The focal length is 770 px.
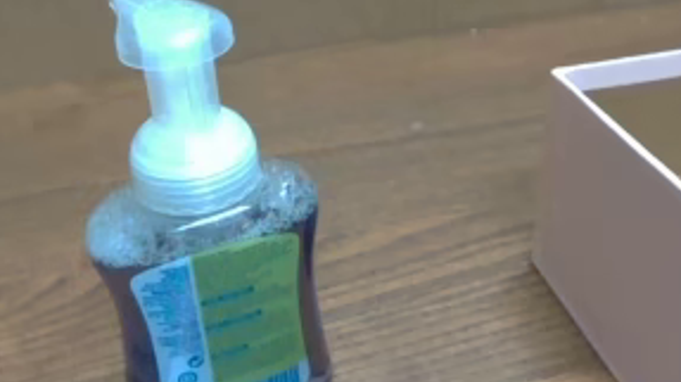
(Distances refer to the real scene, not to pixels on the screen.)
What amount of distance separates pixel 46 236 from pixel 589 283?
28.5 cm

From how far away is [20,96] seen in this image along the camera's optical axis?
0.58m

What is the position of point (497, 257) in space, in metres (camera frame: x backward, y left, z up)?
(-0.391, -0.078, -0.033)

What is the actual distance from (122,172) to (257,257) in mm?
246

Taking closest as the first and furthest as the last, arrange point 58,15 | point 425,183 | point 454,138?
1. point 425,183
2. point 454,138
3. point 58,15

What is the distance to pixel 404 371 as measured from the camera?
331 millimetres

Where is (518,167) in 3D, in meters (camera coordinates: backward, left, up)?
(-0.461, -0.104, 0.014)

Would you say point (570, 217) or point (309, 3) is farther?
point (309, 3)

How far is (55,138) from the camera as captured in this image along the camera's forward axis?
51.9 centimetres

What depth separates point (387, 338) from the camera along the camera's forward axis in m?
0.35

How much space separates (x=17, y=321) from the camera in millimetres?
367

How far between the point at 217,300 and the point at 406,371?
0.346 feet

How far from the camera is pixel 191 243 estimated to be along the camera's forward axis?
0.25 meters

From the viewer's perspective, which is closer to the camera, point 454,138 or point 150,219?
point 150,219

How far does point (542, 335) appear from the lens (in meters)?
0.35

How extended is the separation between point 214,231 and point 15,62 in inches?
15.92

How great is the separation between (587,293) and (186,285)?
17.6 centimetres

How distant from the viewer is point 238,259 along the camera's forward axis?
0.843 feet

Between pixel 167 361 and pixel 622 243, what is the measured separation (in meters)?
0.17

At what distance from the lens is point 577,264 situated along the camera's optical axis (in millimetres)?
338

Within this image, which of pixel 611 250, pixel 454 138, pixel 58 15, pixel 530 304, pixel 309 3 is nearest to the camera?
pixel 611 250

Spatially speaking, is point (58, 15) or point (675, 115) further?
point (58, 15)

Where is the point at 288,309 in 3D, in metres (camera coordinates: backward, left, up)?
(-0.280, 0.019, -0.042)
